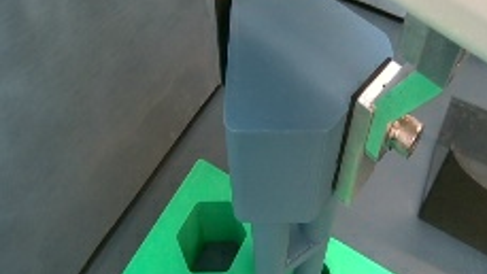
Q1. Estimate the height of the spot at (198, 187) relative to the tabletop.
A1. 2.0 inches

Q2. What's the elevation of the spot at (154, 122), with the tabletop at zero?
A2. 1.2 inches

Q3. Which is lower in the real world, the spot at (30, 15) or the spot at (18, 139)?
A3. the spot at (18, 139)

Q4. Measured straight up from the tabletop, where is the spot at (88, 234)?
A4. 0.7 inches

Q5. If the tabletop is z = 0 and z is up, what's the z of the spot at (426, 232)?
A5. 0.0 inches

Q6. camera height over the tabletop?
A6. 10.9 inches

